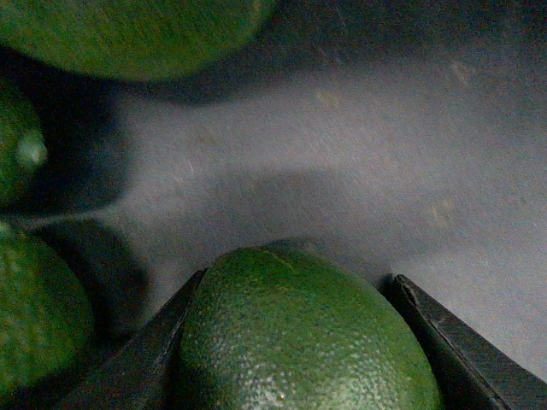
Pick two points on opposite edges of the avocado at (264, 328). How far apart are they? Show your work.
Actual size ~ 4.8 cm
Edge pixels: (183, 328), (408, 328)
Apparent size = 408 - 183 = 225 px
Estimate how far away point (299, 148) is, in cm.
10.2
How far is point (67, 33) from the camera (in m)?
0.062
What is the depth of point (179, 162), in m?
0.101
